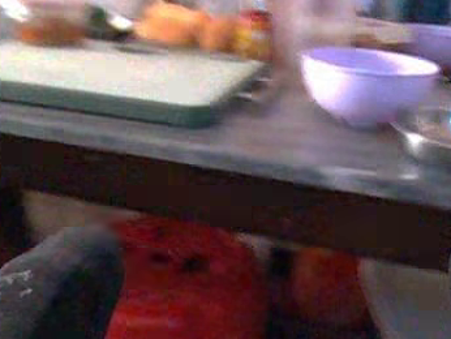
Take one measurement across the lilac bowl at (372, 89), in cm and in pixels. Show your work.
Real span ≈ 12.3 cm
Opposite edges: (304, 82), (427, 95)
Span in the image = √((427 − 304)² + (95 − 82)²) = 124 px
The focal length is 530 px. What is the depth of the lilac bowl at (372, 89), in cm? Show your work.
Depth = focal length × real span ÷ span in the image = 530 × 12.3 ÷ 124 = 52.6 cm
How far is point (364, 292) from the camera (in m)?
1.002
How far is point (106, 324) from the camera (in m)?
0.092
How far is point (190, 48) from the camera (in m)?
0.749
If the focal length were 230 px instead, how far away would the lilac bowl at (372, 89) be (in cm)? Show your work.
Depth = focal length × real span ÷ span in the image = 230 × 12.3 ÷ 124 = 22.8 cm
